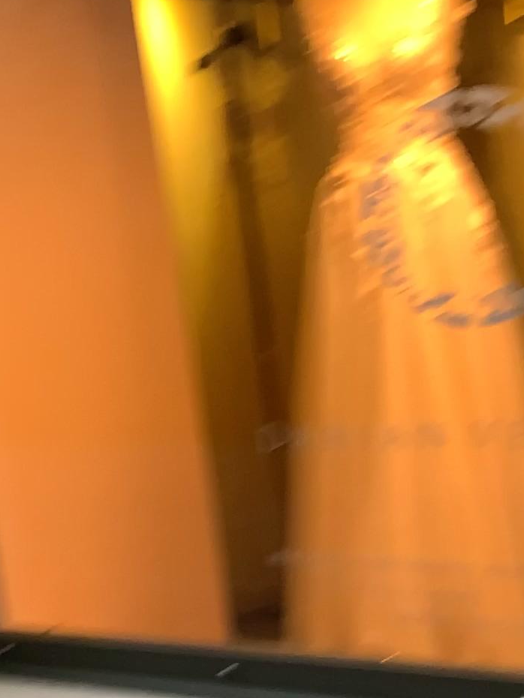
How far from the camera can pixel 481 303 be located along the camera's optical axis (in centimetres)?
266

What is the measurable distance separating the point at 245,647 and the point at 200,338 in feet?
5.15

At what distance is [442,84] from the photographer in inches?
105

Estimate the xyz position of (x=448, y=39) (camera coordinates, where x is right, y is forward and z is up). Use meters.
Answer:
(0.41, 2.69, 0.68)

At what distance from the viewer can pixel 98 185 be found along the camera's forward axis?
282 cm

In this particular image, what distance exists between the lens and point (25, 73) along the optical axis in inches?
103

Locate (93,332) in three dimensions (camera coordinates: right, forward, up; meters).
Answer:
(-0.39, 2.78, 0.04)

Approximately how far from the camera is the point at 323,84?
269 centimetres

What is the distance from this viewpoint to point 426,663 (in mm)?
1909

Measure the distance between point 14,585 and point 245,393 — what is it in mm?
1335

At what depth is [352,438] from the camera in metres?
2.69

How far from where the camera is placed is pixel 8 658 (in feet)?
7.72

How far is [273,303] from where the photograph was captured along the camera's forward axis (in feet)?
12.4

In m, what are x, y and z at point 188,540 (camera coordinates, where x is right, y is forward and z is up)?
(-0.19, 3.10, -0.50)
